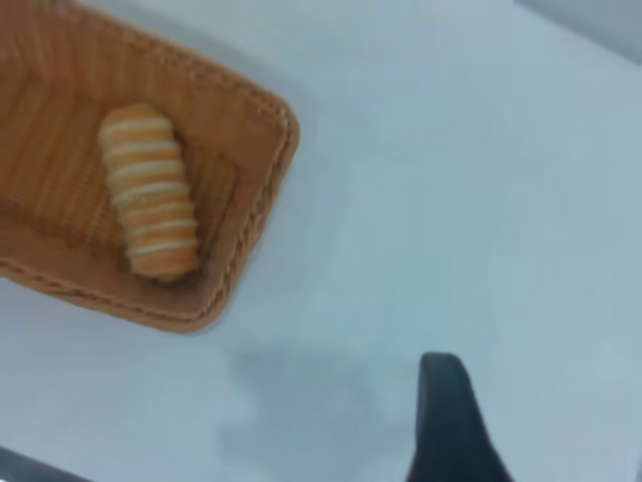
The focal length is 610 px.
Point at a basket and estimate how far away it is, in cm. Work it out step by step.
Pixel: (250, 200)
Endpoints: (59, 298), (162, 39)
Size in pixels = √((162 - 59)² + (298 - 39)²) = 279 px
Real size ≈ 21.4 cm
Depth = focal length × real size / size in pixels = 610 × 21.4 / 279 = 46.8 cm
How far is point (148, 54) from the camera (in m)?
0.486
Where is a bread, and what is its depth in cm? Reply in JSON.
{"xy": [149, 190], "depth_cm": 49.3}
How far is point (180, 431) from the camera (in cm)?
51.9
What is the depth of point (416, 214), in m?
0.585
